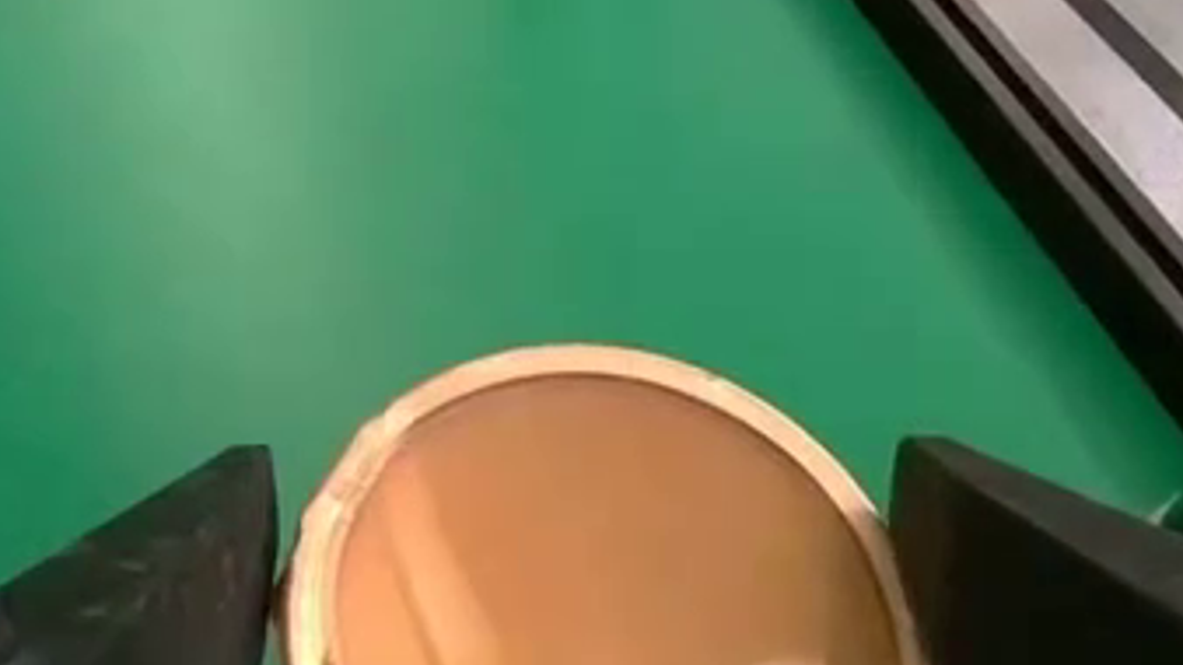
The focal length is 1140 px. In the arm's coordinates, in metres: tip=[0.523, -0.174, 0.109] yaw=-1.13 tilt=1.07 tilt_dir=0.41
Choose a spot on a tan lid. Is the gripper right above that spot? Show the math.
Tan lid: at (610, 614)
Where the gripper would land: (566, 532)
Gap right in the image: about 0.004 m
Gap up in the image: about -0.008 m
Image right, in the arm's axes = (cos(yaw), sin(yaw)) = (cos(-1.13), sin(-1.13)) = (0.427, -0.904)
Image up, in the arm's axes = (-sin(yaw), cos(yaw)) = (0.904, 0.427)
Move = gap right * image right + gap up * image up = 0.004 * (0.427, -0.904) + (-0.008) * (0.904, 0.427) = (-0.006, -0.007) m
New position = tip + move = (0.523, -0.174) + (-0.006, -0.007) = (0.517, -0.181) m
Length of the move = sqrt((-0.006)^2 + (-0.007)^2) = 0.009 m
Lined up (within 0.02 m)? 0.009 < 0.02, so yes
